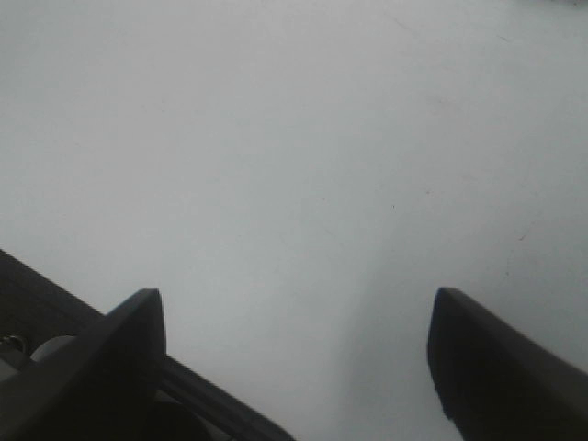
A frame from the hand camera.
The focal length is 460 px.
Query: Is the point at (525, 388) nearer the camera than the point at (469, 381), or is it the reverse?
Result: The point at (525, 388) sits closer.
Query: Who's farther from the camera here, the point at (118, 160) or the point at (407, 311)?
Result: The point at (118, 160) sits farther back.
Query: From the camera, how far is the point at (400, 323)?
Result: I'd say 27.6 centimeters.
Query: Find the depth of the point at (501, 170).
Result: It's about 28.9 centimeters away.
Query: For this image, determine the depth of the point at (394, 171).
Result: The camera is 29.9 centimeters from the point at (394, 171).
Query: What is the distance between the point at (118, 160) and the point at (400, 323), measured point to point?
Result: That's roughly 22.3 centimeters.
Query: If you measured straight from the point at (469, 381) to the point at (394, 171) with a ruler, what would you get?
Result: Roughly 21.0 centimeters in a straight line.
